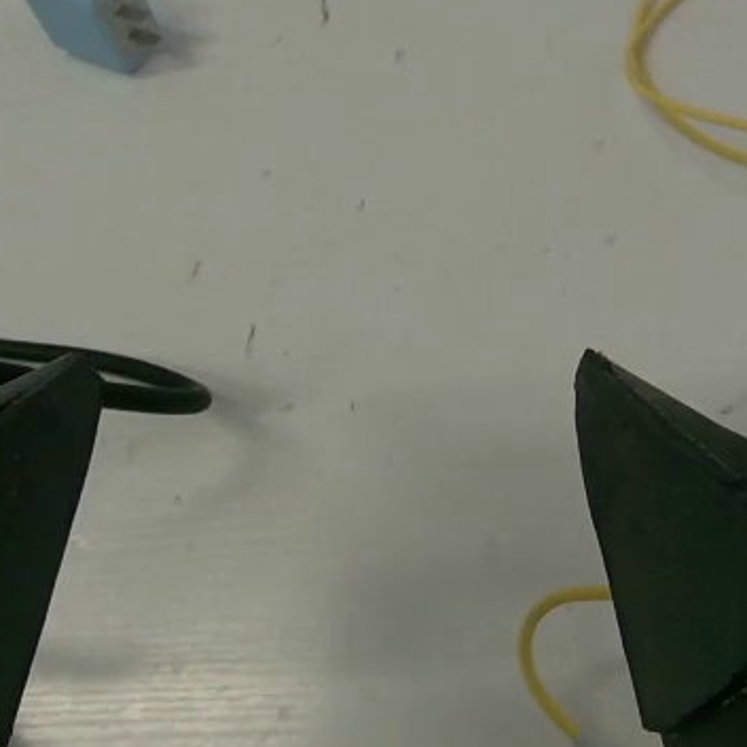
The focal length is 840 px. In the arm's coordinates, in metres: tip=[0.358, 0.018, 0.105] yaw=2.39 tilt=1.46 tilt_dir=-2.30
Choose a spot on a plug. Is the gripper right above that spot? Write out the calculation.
Plug: at (92, 5)
Going straight down, the gripper lands at: (411, 536)
Error right in the picture ≈ -0.114 m
Error up in the picture ≈ 0.198 m
Picture right, in the arm's axes = (cos(yaw), sin(yaw)) = (cos(2.39), sin(2.39)) = (-0.731, 0.683)
Picture up, in the arm's axes = (-sin(yaw), cos(yaw)) = (-0.683, -0.731)
Move = error right * picture right + error up * picture up = -0.114 * (-0.731, 0.683) + 0.198 * (-0.683, -0.731) = (-0.052, -0.223) m
Goal = tip + move = (0.358, 0.018) + (-0.052, -0.223) = (0.306, -0.205) m
Length of the move = sqrt((-0.052)^2 + (-0.223)^2) = 0.229 m
Lined up (within 0.02 m)? 0.229 >= 0.02, so no
